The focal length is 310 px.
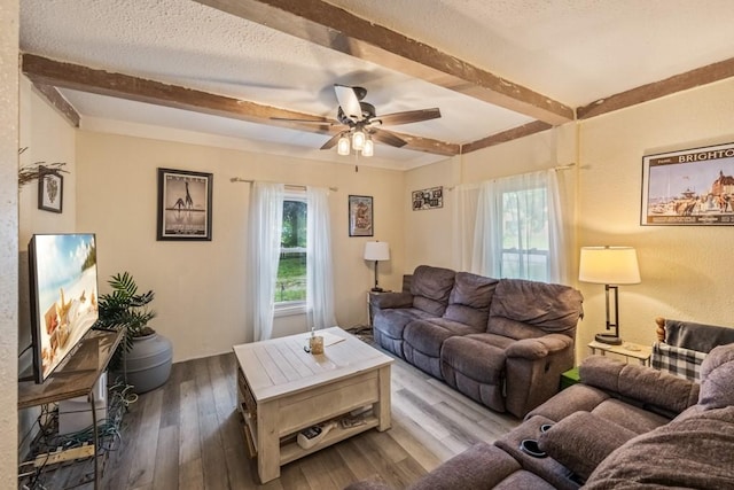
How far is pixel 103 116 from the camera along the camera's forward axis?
2.90 m

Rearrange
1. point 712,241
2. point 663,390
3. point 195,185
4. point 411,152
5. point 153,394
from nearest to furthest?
point 663,390 < point 712,241 < point 153,394 < point 195,185 < point 411,152

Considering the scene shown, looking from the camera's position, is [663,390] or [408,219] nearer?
[663,390]

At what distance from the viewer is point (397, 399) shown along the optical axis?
102 inches

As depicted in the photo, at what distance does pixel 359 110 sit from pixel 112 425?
271 cm

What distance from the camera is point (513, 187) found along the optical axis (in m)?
3.28

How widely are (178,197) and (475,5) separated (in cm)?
319

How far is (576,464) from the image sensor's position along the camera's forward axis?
1094mm

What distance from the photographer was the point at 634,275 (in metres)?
2.22

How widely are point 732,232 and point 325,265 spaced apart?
11.9 ft

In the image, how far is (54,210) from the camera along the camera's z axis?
2396 mm

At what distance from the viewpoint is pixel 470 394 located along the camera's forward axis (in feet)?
8.31

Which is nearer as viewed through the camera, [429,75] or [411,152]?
[429,75]

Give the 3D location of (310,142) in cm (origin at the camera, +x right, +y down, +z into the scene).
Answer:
(-69, -125, 375)

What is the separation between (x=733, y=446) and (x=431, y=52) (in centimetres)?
202

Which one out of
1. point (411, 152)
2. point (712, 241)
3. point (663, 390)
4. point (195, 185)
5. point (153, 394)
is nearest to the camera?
point (663, 390)

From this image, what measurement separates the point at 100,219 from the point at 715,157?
5065 millimetres

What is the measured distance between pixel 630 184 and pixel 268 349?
3.21m

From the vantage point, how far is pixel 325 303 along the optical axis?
406 centimetres

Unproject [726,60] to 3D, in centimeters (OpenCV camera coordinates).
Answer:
(236, -121, 201)

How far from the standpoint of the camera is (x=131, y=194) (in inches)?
122

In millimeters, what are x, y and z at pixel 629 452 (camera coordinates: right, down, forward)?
(679, 538, 794)

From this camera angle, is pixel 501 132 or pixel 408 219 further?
pixel 408 219
